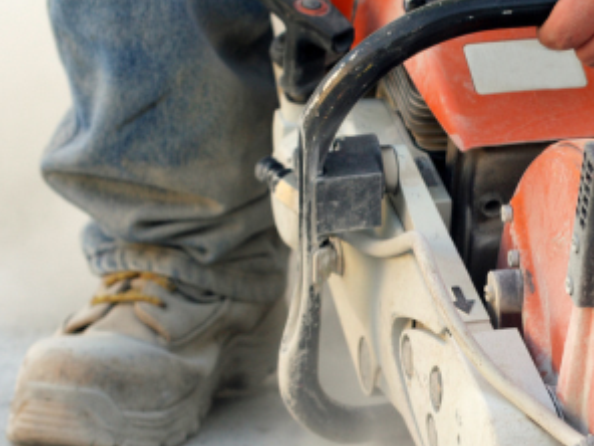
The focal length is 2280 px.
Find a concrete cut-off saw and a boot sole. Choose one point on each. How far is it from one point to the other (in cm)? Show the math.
Concrete cut-off saw: at (494, 244), depth ≈ 136.3 cm
Boot sole: at (131, 426), depth ≈ 153.8 cm
Gap in the image plane ≈ 27.6 cm
Depth gap = 153.8 - 136.3 = 17.5 cm
Total distance = √(gap in the image plane² + depth gap²) = √(27.6² + 17.5²) = 32.7 cm
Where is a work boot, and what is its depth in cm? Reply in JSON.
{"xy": [141, 366], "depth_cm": 154.5}
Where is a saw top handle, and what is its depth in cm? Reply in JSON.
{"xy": [428, 37], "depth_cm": 125.6}
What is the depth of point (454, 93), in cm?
132.7
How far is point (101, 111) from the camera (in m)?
1.553
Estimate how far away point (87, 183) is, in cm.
160.5
